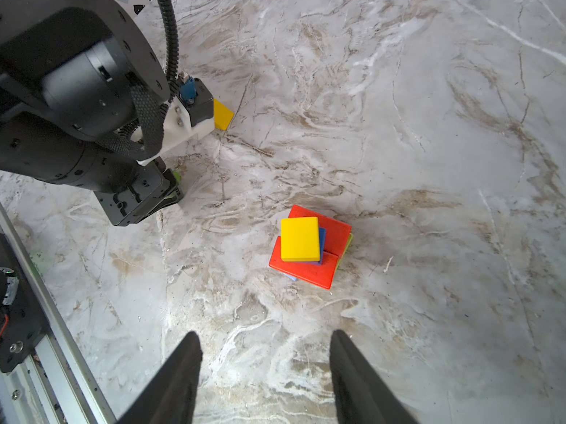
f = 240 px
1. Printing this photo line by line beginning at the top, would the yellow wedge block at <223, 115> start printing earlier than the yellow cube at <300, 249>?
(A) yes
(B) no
(A) yes
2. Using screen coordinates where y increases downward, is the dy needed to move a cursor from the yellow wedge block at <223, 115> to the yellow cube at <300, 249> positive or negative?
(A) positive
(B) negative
(A) positive
